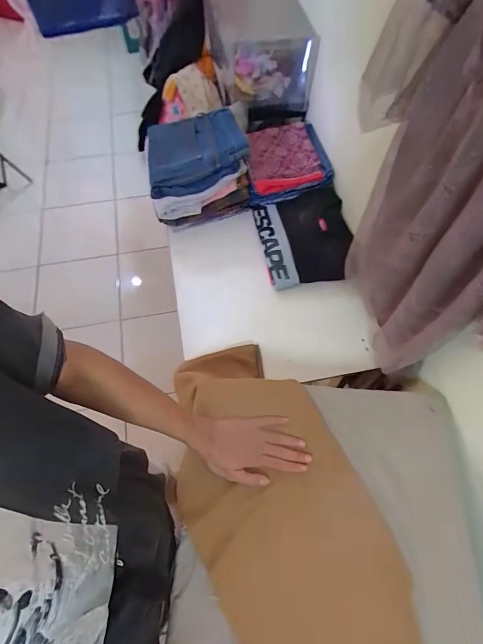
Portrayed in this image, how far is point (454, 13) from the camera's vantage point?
0.469 metres

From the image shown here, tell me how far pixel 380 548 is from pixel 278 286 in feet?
1.997

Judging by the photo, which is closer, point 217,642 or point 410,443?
point 217,642

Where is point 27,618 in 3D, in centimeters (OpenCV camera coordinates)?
(-15.6, 21.7, 25.9)

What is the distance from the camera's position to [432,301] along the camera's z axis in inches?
23.62

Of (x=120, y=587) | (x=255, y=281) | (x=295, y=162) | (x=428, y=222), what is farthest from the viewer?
(x=295, y=162)

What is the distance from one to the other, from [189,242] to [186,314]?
0.234m

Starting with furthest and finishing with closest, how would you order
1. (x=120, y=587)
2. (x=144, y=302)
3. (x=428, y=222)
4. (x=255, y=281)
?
(x=144, y=302) > (x=255, y=281) > (x=428, y=222) > (x=120, y=587)

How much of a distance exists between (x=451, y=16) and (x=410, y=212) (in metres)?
0.268

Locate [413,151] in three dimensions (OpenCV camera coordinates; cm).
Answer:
(28.5, -28.3, 57.5)

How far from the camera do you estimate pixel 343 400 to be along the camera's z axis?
0.673 meters

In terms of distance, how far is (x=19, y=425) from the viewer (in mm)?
316

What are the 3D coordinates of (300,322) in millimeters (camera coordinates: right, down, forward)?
(158, 0, 926)

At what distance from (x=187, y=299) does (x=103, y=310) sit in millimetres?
994

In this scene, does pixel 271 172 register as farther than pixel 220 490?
Yes

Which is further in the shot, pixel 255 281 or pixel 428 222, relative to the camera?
pixel 255 281

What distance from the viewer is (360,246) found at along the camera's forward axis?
0.846 m

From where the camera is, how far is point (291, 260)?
36.87 inches

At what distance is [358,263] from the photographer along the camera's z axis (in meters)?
0.863

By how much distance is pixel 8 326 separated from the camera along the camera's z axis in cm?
32.7

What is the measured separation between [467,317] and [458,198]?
0.180 m

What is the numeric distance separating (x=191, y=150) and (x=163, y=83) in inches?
50.59

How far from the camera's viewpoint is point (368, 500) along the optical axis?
59.8cm
